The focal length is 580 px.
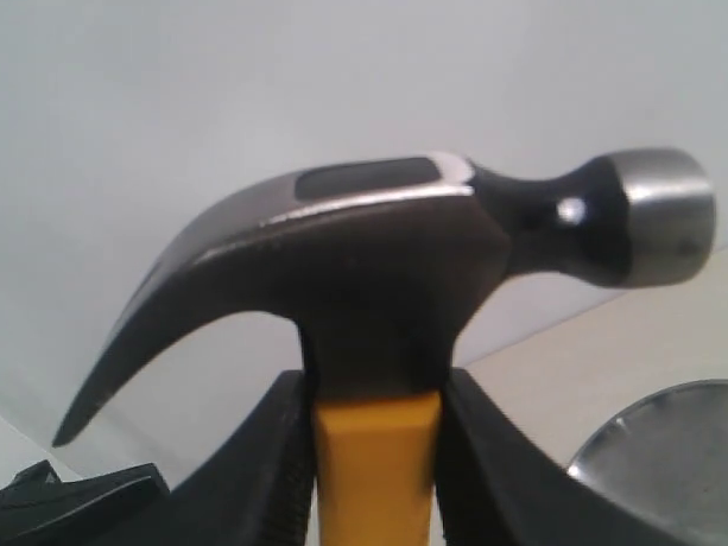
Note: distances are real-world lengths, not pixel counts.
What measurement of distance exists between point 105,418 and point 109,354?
1.297 m

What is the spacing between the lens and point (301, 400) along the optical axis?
4.01 inches

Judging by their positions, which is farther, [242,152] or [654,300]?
[242,152]

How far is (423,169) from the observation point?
0.085 m

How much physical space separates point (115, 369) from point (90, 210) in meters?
0.841

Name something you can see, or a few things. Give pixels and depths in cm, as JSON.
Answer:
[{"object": "hammer", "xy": [393, 242], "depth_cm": 8.0}]

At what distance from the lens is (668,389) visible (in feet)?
1.412

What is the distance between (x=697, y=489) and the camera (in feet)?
1.220

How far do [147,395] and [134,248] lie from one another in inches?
14.36

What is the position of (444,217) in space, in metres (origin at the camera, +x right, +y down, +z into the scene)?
(0.011, -0.008, 0.079)

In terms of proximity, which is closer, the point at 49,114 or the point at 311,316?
the point at 311,316

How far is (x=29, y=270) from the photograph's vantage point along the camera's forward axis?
101.8 centimetres

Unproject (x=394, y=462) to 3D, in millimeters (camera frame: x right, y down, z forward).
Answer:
(5, 33, 103)

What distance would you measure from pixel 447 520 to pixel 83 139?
0.773 meters

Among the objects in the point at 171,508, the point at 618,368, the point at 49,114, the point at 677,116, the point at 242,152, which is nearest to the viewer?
the point at 171,508

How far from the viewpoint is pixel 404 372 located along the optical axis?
0.311ft

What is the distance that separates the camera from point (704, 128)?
46.3 cm

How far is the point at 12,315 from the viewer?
3.821ft
